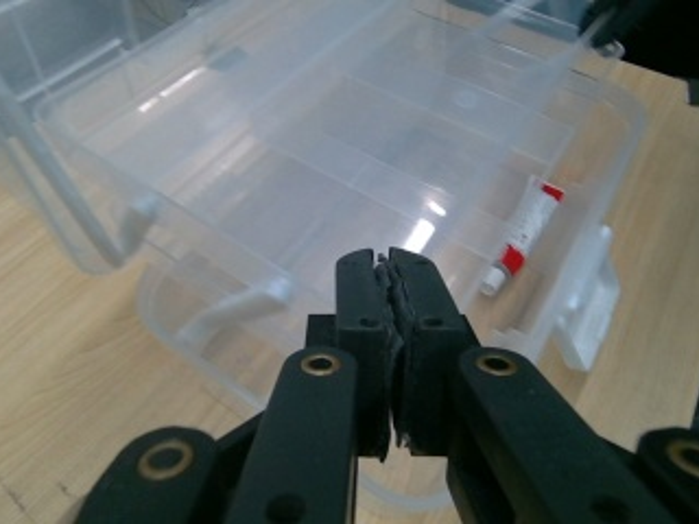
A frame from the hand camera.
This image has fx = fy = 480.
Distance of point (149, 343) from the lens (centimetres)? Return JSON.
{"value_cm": 33.1}

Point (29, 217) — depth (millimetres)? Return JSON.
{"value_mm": 392}

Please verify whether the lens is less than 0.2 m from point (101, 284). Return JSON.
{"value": false}

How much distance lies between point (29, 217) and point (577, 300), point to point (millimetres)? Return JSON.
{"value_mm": 420}

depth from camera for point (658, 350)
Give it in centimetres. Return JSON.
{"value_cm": 33.7}

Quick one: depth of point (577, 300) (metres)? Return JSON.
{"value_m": 0.248}

